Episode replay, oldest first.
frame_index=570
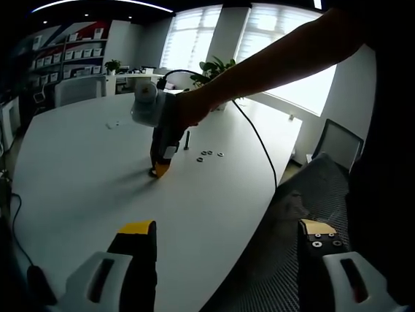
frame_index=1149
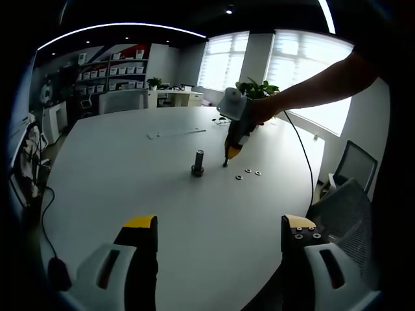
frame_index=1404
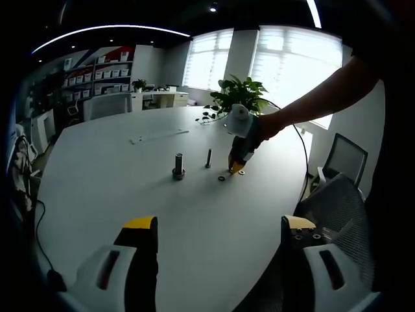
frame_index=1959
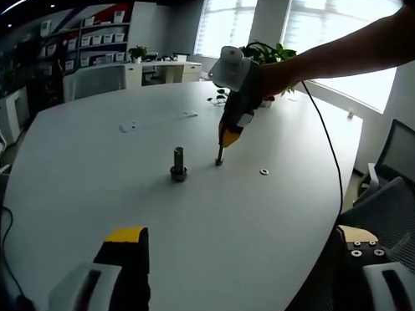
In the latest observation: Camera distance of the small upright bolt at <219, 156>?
About 41.1 cm from the camera.
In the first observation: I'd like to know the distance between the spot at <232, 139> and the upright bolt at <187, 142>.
Around 23.5 cm.
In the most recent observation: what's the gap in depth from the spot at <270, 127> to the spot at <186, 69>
Depth difference is 230.0 cm.
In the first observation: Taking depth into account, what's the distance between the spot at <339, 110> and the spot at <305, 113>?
Just about 56.7 cm.
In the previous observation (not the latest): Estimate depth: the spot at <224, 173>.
Roughly 42.0 cm from the viewpoint.
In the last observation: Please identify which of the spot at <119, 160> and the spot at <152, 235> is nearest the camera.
That would be the spot at <152, 235>.
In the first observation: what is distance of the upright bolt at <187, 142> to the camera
47.1 cm.
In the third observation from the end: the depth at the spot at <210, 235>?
22.4 cm from the camera.
